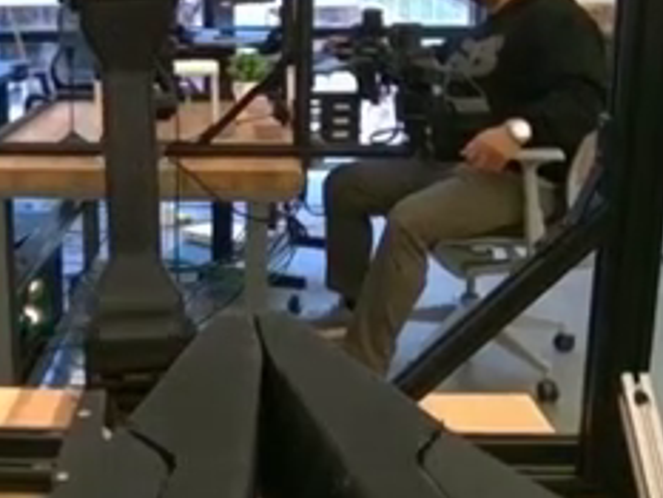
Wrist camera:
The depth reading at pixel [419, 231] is 2.63 metres.
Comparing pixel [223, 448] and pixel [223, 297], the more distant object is pixel [223, 297].
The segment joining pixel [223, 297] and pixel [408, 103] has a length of 0.91 metres.
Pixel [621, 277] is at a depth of 0.81 metres.
